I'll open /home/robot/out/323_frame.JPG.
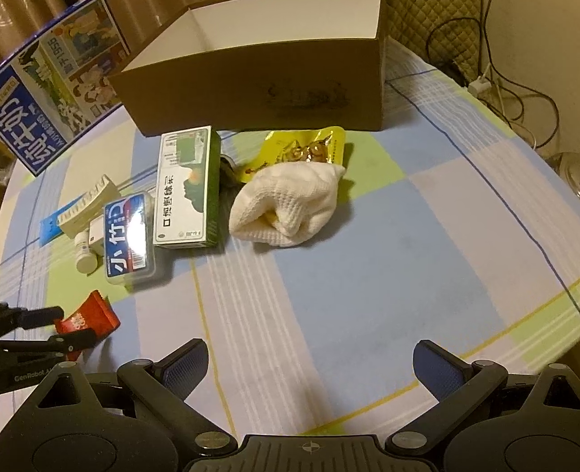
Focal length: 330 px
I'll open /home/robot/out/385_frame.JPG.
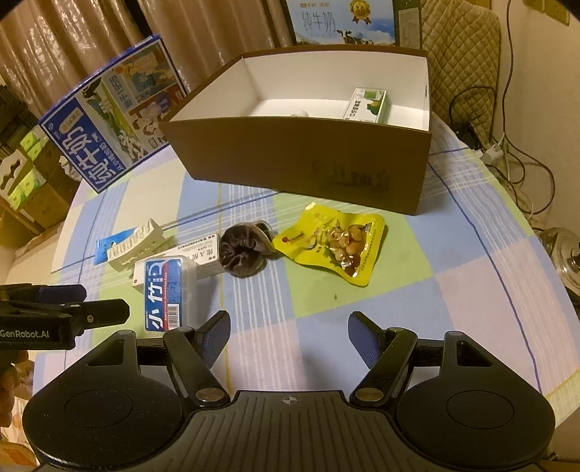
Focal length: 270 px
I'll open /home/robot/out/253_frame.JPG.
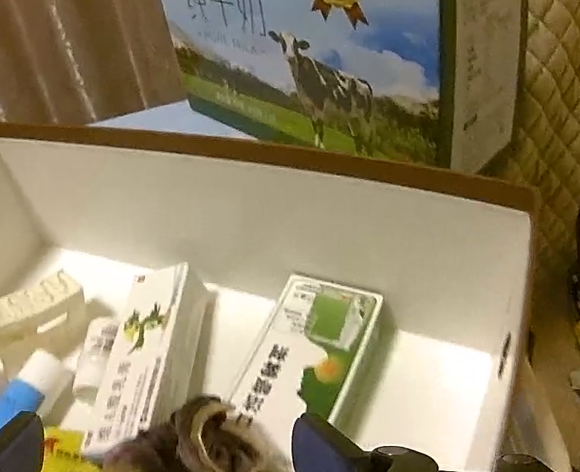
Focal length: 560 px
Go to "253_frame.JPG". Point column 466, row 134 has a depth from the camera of 36.7 centimetres.
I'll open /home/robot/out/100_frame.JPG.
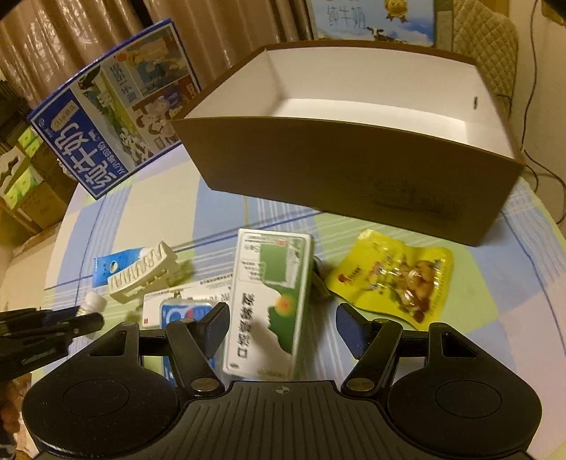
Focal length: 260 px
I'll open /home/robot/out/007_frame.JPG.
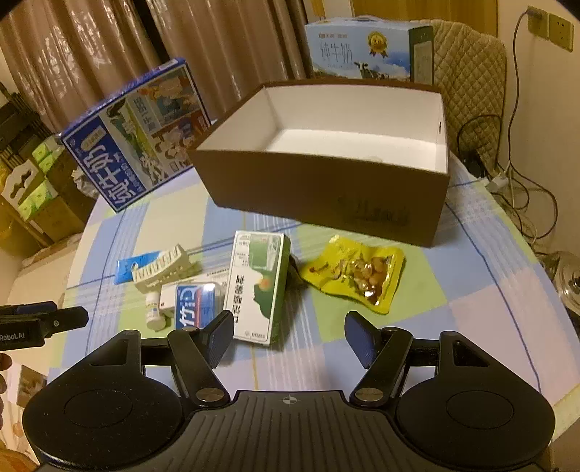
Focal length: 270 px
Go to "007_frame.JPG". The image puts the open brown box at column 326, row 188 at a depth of 30.8 centimetres.
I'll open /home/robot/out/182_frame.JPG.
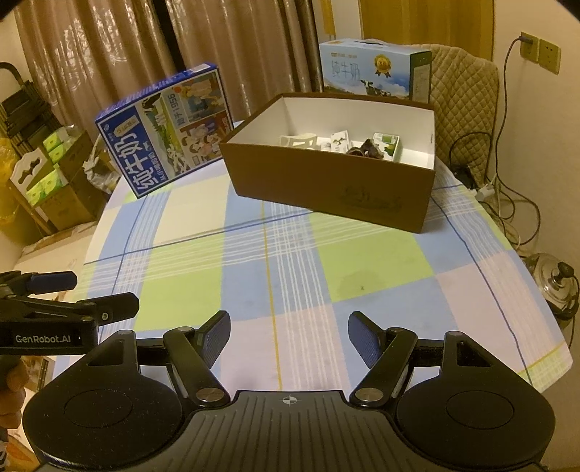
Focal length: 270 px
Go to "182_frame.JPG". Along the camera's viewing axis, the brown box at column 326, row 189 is 40.5 centimetres out.
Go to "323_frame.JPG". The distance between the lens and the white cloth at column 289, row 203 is 26.7 centimetres.
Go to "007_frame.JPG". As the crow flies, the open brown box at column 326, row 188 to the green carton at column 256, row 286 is 13.7 centimetres.
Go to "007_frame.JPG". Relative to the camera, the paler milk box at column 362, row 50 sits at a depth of 44.2 centimetres.
